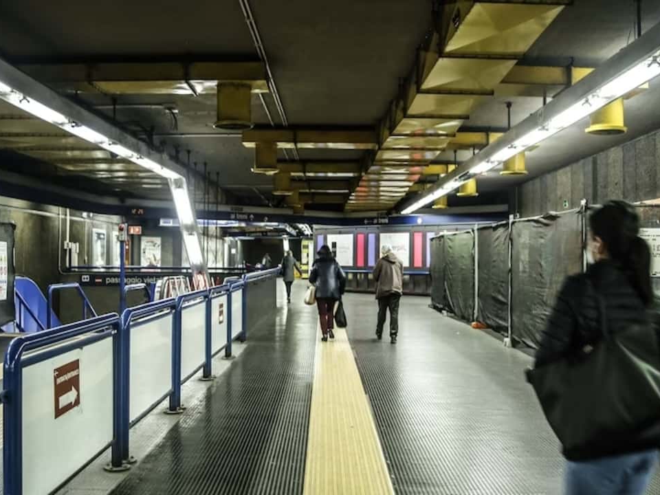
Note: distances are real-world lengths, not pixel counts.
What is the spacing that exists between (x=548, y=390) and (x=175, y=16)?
5540 mm

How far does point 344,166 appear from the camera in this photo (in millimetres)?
14379

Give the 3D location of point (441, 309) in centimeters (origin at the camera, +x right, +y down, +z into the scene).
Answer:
(289, 159, 1452)

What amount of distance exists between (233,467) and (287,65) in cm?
529

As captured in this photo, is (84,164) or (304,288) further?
(304,288)

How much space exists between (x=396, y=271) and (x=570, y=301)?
7.65m

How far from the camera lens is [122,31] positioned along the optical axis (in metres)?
6.42

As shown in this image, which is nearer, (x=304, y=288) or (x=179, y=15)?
(x=179, y=15)

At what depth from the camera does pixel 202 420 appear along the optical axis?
16.4 ft

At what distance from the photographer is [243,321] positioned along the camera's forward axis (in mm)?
9364

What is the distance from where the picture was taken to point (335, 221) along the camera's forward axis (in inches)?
963

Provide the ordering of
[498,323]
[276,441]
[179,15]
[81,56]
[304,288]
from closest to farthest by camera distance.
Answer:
[276,441] → [179,15] → [81,56] → [498,323] → [304,288]

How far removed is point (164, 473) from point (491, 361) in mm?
5091

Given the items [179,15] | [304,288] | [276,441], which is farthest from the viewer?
[304,288]

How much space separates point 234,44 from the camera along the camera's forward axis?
6.73 m

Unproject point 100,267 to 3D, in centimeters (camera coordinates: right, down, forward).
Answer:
(-634, 56, 1562)

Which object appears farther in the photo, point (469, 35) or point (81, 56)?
point (81, 56)

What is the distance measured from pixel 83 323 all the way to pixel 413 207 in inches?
657

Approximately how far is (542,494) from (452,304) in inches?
395

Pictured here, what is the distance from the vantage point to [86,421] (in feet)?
11.0

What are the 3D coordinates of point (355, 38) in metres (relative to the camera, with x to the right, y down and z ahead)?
(0.29, -2.39, 6.46)

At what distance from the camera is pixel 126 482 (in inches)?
143

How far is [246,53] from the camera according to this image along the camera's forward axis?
7.03 meters
